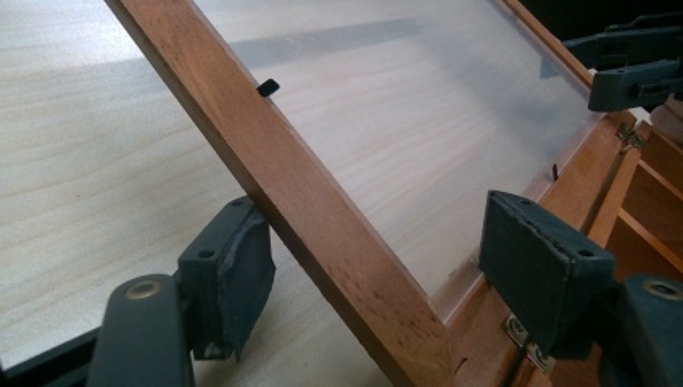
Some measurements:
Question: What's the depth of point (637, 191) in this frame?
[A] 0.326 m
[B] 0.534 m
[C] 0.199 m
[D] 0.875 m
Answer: [C]

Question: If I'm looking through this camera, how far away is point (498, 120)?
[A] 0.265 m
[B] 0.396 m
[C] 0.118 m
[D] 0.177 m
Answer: [A]

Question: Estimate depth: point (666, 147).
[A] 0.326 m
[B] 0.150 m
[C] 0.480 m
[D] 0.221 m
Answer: [D]

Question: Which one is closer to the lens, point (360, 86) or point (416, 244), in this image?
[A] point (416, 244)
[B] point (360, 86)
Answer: [A]

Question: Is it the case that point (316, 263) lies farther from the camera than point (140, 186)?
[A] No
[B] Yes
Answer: [A]

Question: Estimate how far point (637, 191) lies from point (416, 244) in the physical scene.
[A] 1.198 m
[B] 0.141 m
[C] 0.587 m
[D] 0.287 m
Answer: [B]

